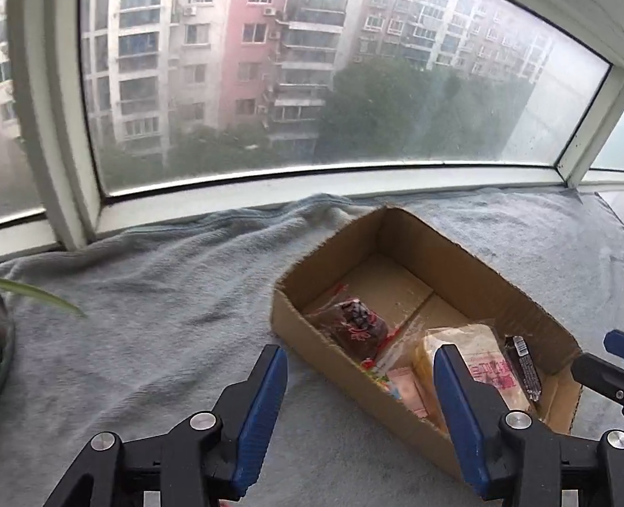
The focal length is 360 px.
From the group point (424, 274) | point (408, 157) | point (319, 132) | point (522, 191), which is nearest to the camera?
point (424, 274)

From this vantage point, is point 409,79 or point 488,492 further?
point 409,79

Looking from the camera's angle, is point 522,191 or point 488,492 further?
point 522,191

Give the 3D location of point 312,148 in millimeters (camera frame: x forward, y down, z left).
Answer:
(415, -126, 2)

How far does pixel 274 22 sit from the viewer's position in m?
0.284

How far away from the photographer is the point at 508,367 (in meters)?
0.260

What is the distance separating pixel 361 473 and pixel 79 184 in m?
0.349

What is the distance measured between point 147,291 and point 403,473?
0.271 meters

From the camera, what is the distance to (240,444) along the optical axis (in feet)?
0.226

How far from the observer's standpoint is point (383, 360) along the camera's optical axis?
291 millimetres

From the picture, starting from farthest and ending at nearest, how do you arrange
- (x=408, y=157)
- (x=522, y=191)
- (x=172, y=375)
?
(x=522, y=191)
(x=408, y=157)
(x=172, y=375)

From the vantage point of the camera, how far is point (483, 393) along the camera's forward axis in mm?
79

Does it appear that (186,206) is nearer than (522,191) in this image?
Yes

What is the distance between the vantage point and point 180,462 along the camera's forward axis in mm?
60

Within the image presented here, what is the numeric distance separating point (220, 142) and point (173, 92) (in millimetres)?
81

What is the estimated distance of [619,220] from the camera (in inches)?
23.64

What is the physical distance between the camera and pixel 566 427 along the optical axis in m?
0.200

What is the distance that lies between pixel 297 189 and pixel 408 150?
0.571 ft

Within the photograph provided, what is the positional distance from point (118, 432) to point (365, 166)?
0.416 meters

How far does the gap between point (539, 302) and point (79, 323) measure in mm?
506

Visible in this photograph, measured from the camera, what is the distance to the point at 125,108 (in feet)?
0.954

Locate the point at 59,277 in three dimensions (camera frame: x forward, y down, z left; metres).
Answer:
(0.296, 0.022, 0.262)

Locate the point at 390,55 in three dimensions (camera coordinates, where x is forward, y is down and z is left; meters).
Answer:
(0.350, -0.224, -0.082)
